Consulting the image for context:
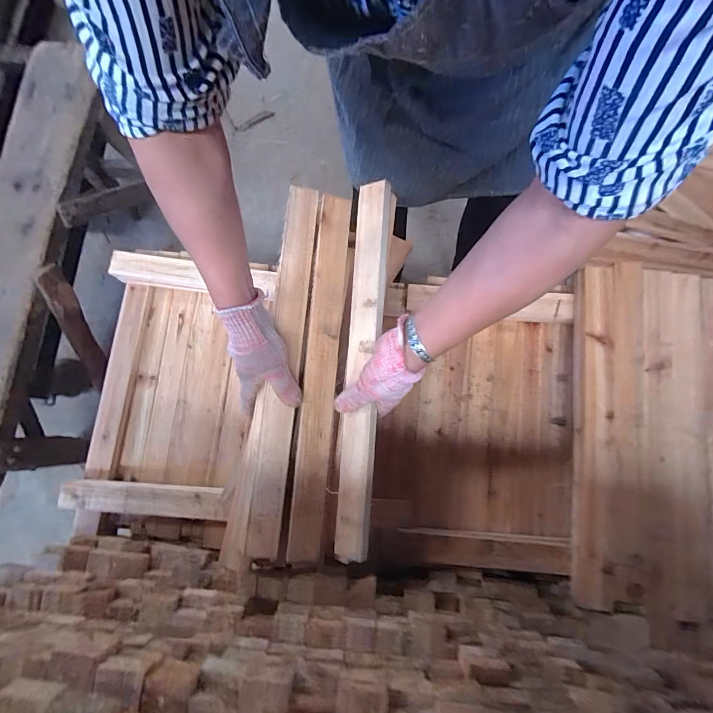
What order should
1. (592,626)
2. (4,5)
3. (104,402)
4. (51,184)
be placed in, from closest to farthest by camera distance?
(592,626), (104,402), (51,184), (4,5)

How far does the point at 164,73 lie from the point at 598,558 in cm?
73.7

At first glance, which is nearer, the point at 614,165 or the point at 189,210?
the point at 614,165

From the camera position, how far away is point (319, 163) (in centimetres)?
128.5

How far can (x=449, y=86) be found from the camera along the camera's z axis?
464mm

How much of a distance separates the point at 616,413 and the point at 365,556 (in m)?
0.427

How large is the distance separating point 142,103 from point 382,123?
33.3 cm

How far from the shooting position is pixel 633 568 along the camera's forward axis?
48.8 centimetres

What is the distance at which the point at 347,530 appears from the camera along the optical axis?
17.56 inches

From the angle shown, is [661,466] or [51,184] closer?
[661,466]

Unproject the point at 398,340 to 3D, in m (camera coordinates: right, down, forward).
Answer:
(0.048, -0.016, 0.401)

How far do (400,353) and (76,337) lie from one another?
2.360ft

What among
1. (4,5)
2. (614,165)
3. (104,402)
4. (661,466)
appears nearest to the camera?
(614,165)

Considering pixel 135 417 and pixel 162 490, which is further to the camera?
pixel 135 417

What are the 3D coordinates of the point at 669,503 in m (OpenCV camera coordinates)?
(0.457, 0.217, 0.502)

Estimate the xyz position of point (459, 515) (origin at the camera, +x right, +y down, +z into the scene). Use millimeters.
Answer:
(173, 267, 578)

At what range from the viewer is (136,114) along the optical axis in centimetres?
30.3

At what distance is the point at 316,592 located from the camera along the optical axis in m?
0.490

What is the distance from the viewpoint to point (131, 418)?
2.045 feet

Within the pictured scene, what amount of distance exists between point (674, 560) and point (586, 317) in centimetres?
37.2

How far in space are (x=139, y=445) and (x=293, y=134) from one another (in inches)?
45.29

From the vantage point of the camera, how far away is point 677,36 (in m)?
0.160

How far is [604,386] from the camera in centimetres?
54.1
